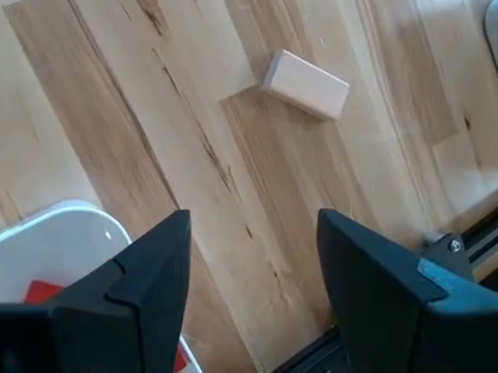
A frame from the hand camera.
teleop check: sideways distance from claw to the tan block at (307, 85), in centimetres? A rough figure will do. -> Right 5 centimetres.
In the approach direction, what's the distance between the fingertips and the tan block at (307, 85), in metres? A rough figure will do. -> About 0.19 metres.
